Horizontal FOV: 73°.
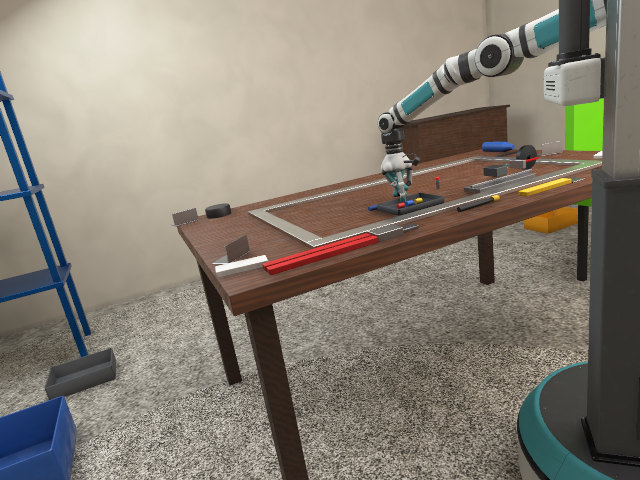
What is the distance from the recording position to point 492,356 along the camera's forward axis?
6.120 feet

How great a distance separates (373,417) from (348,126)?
2.657 meters

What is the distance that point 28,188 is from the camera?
7.187 feet

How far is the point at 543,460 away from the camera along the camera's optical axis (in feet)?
3.532

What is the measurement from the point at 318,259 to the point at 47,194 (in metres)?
2.611

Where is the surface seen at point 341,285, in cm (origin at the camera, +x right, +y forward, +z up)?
(14.4, 286.6, -30.4)

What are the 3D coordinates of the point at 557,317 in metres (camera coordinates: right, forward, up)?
(1.151, 2.079, -0.376)

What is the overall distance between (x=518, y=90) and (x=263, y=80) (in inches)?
92.96

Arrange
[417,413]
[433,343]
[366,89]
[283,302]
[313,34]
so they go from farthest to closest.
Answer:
1. [366,89]
2. [313,34]
3. [283,302]
4. [433,343]
5. [417,413]

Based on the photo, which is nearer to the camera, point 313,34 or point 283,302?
point 283,302

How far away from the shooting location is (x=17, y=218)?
2.839 m

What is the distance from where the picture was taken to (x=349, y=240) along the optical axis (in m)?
1.119

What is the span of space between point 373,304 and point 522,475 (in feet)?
4.509

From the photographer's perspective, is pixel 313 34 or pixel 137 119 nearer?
pixel 137 119

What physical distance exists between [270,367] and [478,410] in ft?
3.042

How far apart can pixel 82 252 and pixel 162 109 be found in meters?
1.164

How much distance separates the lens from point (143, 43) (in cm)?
293.9

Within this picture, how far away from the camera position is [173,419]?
1.797m

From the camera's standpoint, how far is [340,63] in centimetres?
355.8

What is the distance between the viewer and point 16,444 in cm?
173.3

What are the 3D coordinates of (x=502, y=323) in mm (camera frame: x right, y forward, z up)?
(896, 2106, -410)

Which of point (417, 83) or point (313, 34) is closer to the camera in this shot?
point (313, 34)

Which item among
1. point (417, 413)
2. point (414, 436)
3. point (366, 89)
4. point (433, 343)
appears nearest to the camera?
point (414, 436)
